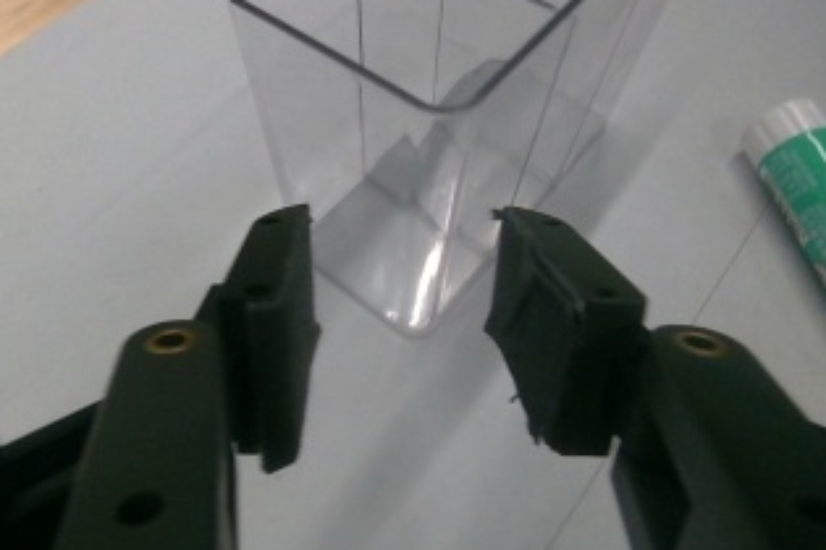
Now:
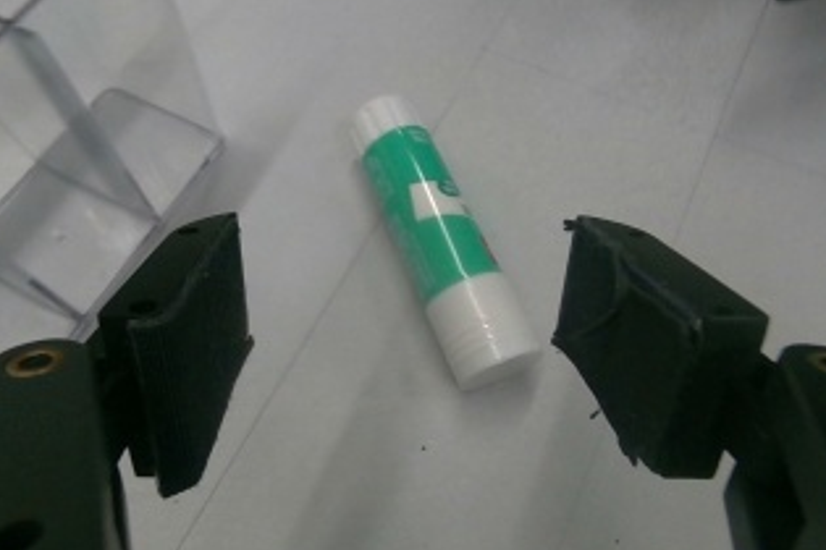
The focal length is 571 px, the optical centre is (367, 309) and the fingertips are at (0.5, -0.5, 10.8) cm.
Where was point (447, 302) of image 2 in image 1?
out of view
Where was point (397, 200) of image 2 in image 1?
[821, 192]
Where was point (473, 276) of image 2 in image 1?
out of view
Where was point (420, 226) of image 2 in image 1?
out of view
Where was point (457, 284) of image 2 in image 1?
out of view
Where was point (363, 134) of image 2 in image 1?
[776, 132]
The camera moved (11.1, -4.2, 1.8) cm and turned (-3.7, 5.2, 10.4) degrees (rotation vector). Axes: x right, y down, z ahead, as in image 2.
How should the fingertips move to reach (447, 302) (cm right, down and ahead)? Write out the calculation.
In image 1: out of view, so can't triangulate
Depth: about 16.0 cm
Right of the camera = (x - centre x) * depth / focal length = (447 - 367) * 16.0 / 571 = 2.2 cm
Down from the camera = (y - centre y) * depth / focal length = (302 - 309) * 16.0 / 571 = -0.2 cm
Offset = (right, down, depth) - fingertips = (2.2, -0.2, 16.0) - (0.5, -0.5, 10.8) = (1.7, 0.3, 5.2) cm
Would the fingertips close on that exact spot? no
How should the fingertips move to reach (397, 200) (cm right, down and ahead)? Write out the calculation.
In image 1: (821, 192)
Lens distortion: small
Without the rotation = (821, 192) rotated by (3.7, -5.2, -10.4) degrees = (720, 89)
Shift in x = 720 - 397 = 323 px
Pixels from centre = 720 - 367 = 353 px
Depth = (focal length * move right - pixels from centre * move ahead) / shift = (571 * 11.1 - 353 * 1.8) / 323 = (6338.1 - 635.4) / 323 = 5702.7 / 323 = 17.7 cm
Right of the camera = (x - centre x) * depth / focal length = (397 - 367) * 17.7 / 571 = 0.9 cm
Down from the camera = (y - centre y) * depth / focal length = (200 - 309) * 17.7 / 571 = -3.4 cm
Offset = (right, down, depth) - fingertips = (0.9, -3.4, 17.7) - (0.5, -0.5, 10.8) = (0.4, -2.9, 6.9) cm
Would the fingertips close on that exact spot? no
